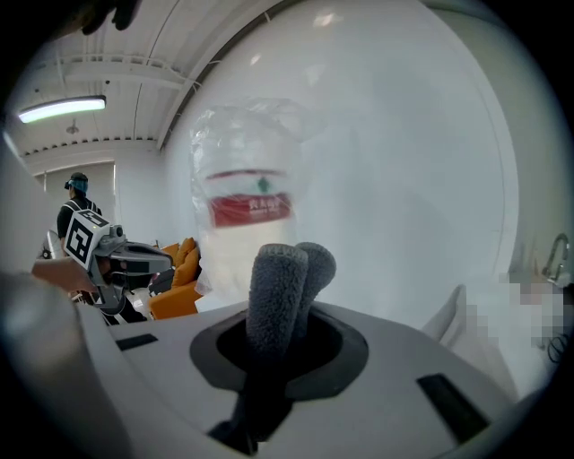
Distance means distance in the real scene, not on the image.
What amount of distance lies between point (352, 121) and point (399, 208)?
1.160ft

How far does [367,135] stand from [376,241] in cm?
37.6

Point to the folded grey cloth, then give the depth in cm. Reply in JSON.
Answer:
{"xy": [276, 285], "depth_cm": 5.8}

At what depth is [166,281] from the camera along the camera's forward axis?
3.872 feet

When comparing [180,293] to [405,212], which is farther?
[180,293]

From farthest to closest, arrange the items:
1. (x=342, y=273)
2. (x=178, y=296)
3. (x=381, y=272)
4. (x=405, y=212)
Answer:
(x=178, y=296) > (x=342, y=273) > (x=381, y=272) > (x=405, y=212)

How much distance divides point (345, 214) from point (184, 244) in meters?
1.621

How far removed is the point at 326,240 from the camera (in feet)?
1.770

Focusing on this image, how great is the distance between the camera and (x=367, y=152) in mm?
391

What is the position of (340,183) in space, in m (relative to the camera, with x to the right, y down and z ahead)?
(0.199, -0.169, 0.467)

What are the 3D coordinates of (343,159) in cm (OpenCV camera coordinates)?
(20.9, -25.6, 44.1)

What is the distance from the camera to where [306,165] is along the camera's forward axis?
1.720ft

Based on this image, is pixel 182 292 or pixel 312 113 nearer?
pixel 312 113

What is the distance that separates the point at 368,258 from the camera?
45.3 centimetres

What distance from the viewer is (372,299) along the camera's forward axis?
1.517 feet

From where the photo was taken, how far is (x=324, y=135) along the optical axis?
462 mm

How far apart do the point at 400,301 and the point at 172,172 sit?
267.0 centimetres

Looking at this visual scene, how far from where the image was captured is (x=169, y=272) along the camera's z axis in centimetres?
136.8
